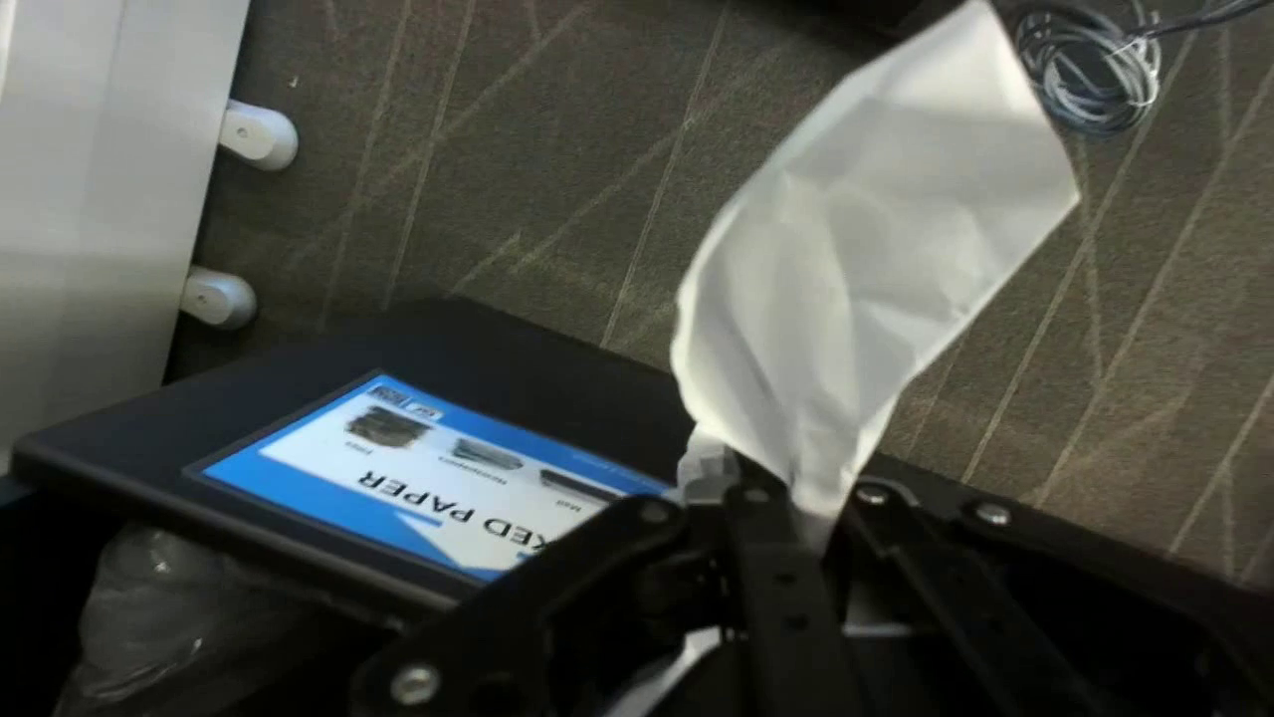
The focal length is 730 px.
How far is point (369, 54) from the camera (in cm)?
94.1
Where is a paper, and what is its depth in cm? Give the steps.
Location: (869, 240)
Opposite edges: (699, 465), (1014, 55)
Apparent size = √((1014 - 699)² + (465 - 55)²) = 517 px
Physical size ≈ 9.5 cm
Distance from the camera = focal length × physical size / apparent size = 730 × 9.5 / 517 = 13.4 cm
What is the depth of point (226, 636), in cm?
44.3
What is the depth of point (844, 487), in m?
0.134
